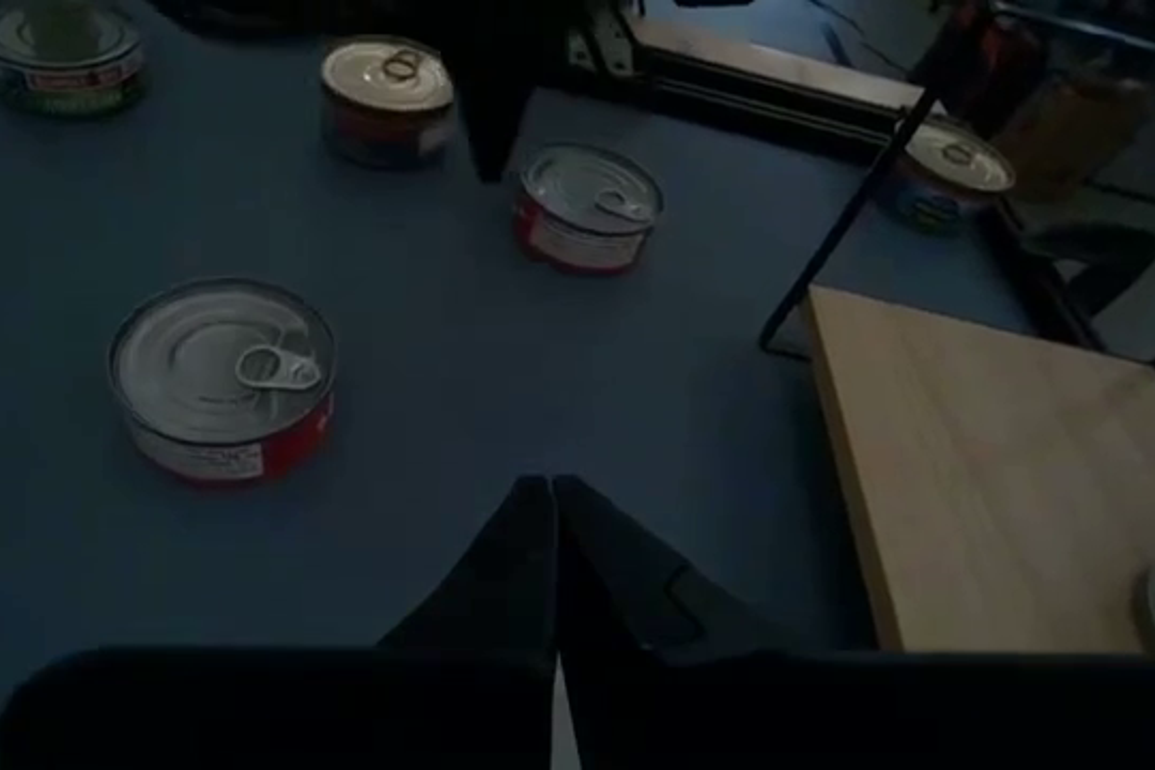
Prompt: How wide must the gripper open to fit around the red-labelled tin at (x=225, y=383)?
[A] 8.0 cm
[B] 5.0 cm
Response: A

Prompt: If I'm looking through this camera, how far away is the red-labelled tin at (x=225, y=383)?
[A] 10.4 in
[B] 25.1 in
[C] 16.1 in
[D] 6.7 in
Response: A

